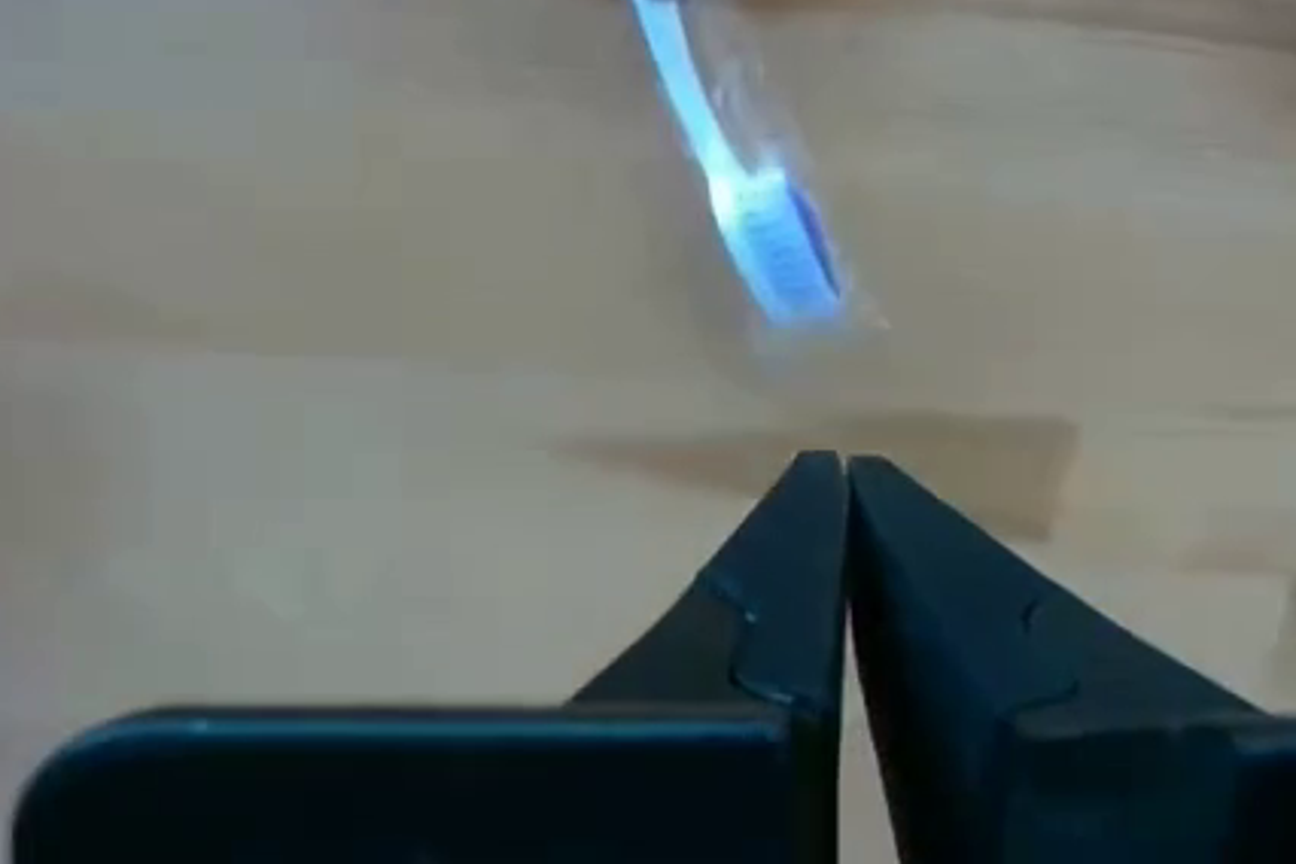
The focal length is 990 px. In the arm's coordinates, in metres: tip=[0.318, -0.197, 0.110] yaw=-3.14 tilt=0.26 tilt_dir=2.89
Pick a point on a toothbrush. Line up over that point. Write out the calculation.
Toothbrush: at (759, 199)
Where the gripper would land: (678, 230)
Offset right in the picture ≈ 0.016 m
Offset up in the picture ≈ 0.005 m
Picture right, in the arm's axes = (cos(yaw), sin(yaw)) = (cos(-3.14), sin(-3.14)) = (-1.000, -0.002)
Picture up, in the arm's axes = (-sin(yaw), cos(yaw)) = (0.002, -1.000)
Move = offset right × picture right + offset up × picture up = 0.016 × (-1.000, -0.002) + 0.005 × (0.002, -1.000) = (-0.016, -0.005) m
Target = tip + move = (0.318, -0.197) + (-0.016, -0.005) = (0.302, -0.202) m
Length of the move = √((-0.016)² + (-0.005)²) = 0.017 m
Lined up before the move (within 0.02 m)? 0.017 < 0.02, so yes
